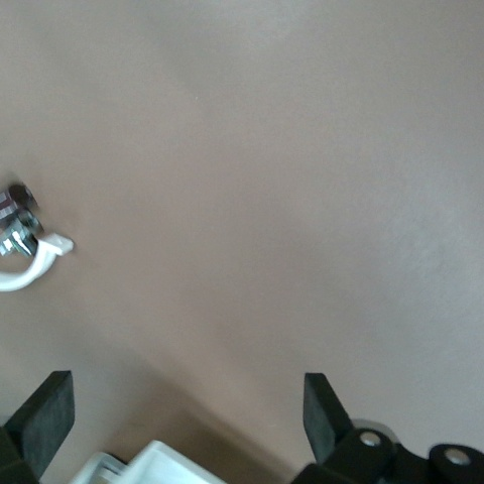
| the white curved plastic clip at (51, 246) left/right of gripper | Left. |
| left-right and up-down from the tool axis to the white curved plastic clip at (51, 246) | Left: 16.1 cm, then up: 4.0 cm. |
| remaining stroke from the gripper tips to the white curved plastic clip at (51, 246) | 25.4 cm. |
